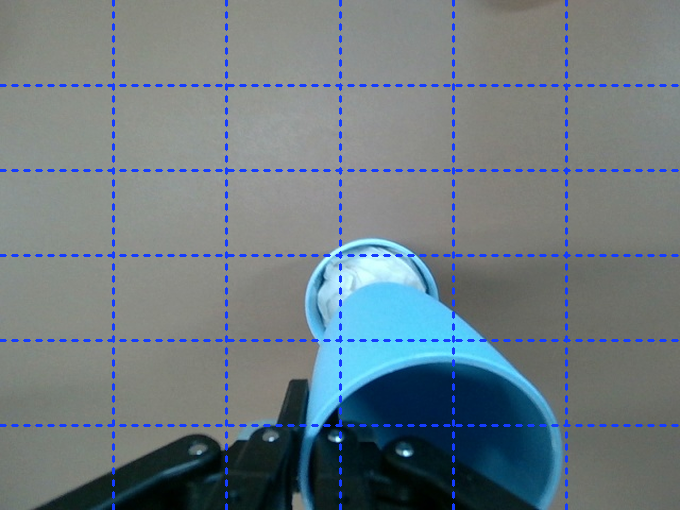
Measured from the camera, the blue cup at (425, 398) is 195 mm away.
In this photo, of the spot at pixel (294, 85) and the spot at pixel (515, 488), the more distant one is the spot at pixel (294, 85).
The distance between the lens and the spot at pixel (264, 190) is 344 mm.
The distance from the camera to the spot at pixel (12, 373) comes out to 380 mm.
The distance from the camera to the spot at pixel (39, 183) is 355 mm.
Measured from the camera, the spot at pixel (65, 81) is 343 mm away.
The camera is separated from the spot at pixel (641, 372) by 343 mm.
